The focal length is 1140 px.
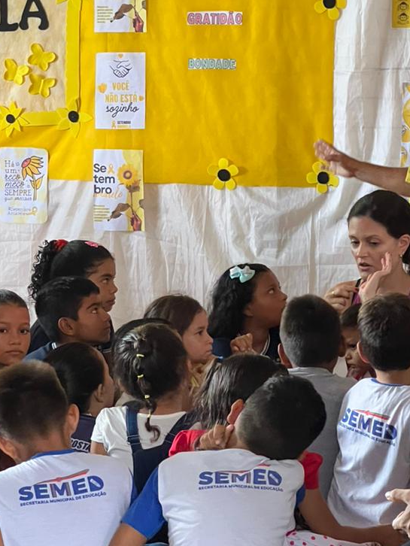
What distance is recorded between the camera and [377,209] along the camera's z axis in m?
3.94

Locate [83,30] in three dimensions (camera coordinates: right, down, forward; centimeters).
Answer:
(-54, -109, 512)

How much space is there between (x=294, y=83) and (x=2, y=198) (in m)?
1.43

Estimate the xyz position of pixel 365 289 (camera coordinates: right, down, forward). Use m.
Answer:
(0.55, 0.06, 3.92)

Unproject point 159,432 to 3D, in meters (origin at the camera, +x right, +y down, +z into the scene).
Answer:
(-0.11, 0.39, 2.80)

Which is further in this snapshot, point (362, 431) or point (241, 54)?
point (241, 54)

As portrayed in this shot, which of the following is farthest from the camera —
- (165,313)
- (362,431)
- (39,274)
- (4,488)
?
(39,274)

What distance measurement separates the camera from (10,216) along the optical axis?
5.24 m

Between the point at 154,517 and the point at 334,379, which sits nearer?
the point at 154,517

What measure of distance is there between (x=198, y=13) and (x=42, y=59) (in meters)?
0.75

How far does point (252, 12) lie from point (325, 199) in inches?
34.1

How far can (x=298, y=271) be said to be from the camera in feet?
16.4

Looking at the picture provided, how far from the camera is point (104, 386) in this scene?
337 cm

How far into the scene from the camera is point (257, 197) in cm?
501

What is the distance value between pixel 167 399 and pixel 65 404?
349mm

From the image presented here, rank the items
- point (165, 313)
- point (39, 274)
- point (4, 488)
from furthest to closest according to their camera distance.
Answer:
point (39, 274) → point (165, 313) → point (4, 488)

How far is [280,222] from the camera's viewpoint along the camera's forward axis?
5011mm

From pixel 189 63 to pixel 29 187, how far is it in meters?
0.93

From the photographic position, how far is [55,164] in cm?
520

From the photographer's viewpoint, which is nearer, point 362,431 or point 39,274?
point 362,431

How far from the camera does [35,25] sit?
5.14m

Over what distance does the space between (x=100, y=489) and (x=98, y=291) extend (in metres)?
1.40

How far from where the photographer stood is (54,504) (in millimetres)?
2449
